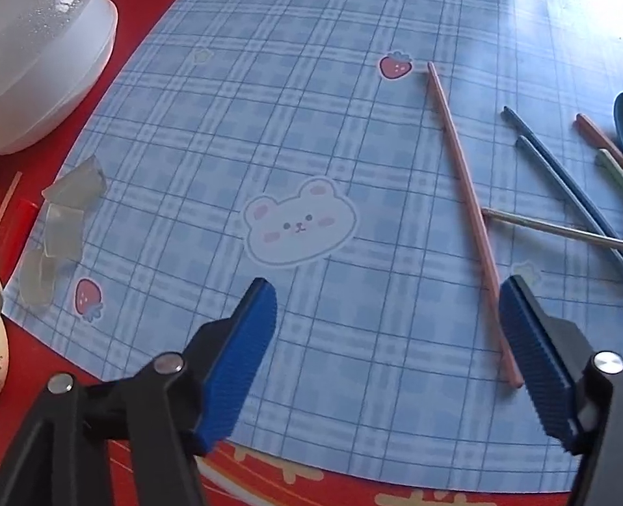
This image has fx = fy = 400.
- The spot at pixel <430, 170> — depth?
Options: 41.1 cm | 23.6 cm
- 23.6 cm
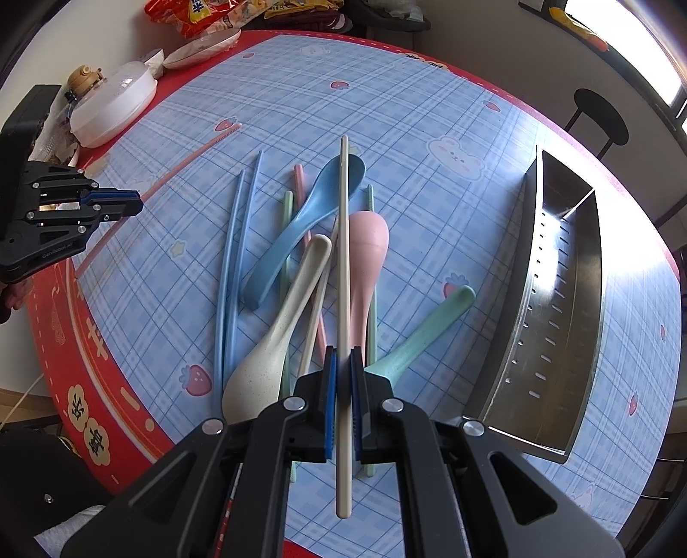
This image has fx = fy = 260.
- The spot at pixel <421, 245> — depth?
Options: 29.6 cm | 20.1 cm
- 20.1 cm
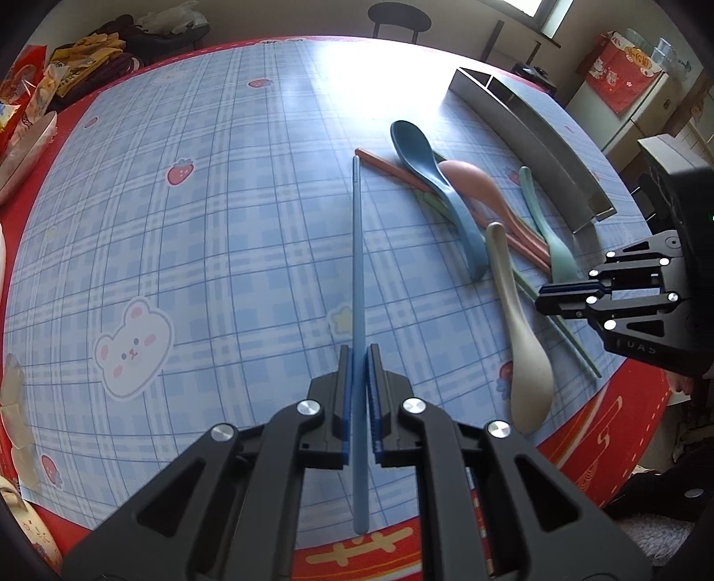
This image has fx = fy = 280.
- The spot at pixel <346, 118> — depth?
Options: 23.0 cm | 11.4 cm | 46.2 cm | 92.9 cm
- 23.0 cm
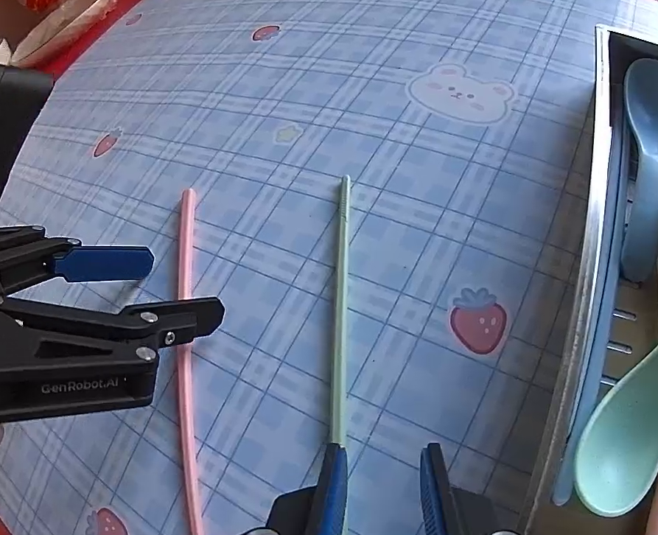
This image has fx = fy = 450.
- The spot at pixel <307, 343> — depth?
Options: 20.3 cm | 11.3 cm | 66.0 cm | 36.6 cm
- 20.3 cm
